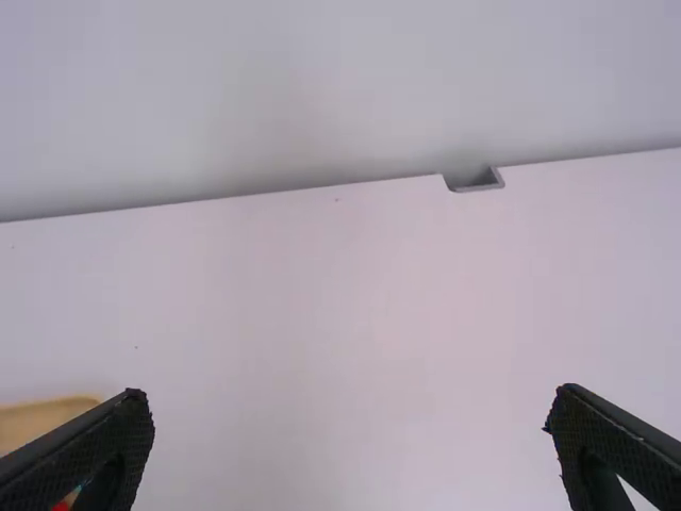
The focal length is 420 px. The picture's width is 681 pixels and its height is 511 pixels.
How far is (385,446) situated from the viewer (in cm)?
30.4

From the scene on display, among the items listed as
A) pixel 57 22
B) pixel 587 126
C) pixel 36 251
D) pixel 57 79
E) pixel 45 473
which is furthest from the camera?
pixel 587 126

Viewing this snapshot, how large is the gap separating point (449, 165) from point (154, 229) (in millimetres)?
334

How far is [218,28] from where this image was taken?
12.76 inches

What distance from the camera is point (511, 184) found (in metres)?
0.465

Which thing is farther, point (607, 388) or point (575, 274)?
point (575, 274)

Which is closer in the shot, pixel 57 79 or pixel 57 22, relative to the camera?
pixel 57 22

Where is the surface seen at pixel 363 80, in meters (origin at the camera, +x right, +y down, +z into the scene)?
(0.013, -0.167, 0.385)

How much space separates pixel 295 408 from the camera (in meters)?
0.317

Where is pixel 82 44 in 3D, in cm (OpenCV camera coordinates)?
(-20.5, -16.5, 31.5)

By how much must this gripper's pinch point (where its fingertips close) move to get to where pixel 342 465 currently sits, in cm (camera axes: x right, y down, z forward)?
(-0.6, 11.3, 20.1)

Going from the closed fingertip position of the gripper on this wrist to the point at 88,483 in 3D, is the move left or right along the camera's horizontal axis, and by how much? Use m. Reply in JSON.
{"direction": "left", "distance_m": 0.052}

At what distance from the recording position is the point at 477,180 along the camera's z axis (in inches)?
20.33

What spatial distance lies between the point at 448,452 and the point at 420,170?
0.312 meters

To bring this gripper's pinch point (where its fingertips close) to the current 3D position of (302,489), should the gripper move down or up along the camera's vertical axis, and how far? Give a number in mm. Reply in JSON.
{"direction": "down", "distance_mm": 125}

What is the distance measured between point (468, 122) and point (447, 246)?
145 millimetres

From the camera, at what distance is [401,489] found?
289 millimetres

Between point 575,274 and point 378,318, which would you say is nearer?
point 378,318

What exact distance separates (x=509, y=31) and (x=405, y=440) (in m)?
0.362

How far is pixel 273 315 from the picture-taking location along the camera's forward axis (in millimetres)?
360

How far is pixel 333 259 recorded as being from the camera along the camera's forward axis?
0.397 m

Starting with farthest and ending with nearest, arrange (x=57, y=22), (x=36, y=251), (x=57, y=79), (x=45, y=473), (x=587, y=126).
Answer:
(x=587, y=126) > (x=36, y=251) > (x=57, y=79) > (x=57, y=22) > (x=45, y=473)

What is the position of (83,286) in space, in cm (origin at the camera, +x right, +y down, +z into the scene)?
(-23.8, 2.4, 36.8)

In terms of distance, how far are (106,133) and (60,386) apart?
0.223 meters

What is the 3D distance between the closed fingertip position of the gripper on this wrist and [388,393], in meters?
0.244

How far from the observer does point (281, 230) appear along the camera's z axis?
0.414m

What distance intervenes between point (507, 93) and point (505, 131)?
5.1cm
